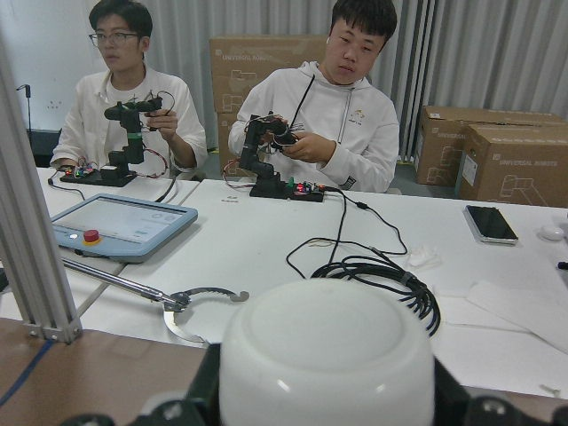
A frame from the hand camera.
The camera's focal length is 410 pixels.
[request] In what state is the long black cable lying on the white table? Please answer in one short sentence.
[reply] The black cable is loosely coiled.
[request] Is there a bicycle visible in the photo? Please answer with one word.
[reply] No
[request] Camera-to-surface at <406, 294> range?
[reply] Around 0.742 m.
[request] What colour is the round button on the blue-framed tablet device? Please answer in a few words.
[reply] It is red.
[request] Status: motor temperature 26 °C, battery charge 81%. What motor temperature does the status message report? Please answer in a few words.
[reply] 26 °C
